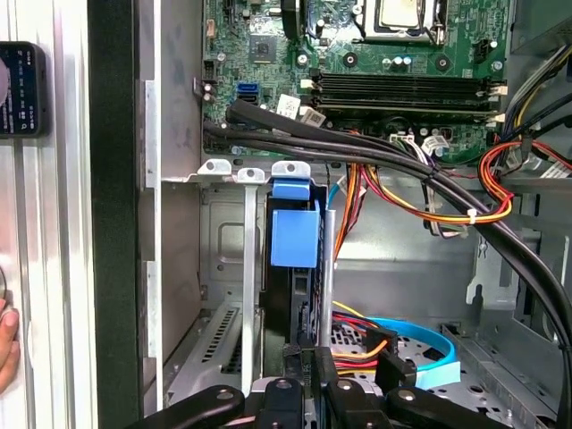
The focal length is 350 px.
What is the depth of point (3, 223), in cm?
32.5
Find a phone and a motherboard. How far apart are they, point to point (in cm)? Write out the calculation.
Phone: at (24, 116), depth ≈ 30.1 cm
Motherboard: at (388, 69), depth ≈ 28.5 cm
Offset across the image ≈ 31.0 cm
Depth offset = 30.1 - 28.5 = 1.6 cm
Total distance = √(offset across the image² + depth offset²) = √(31.0² + 1.6²) = 31.0 cm
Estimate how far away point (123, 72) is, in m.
0.138
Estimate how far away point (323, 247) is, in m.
0.172
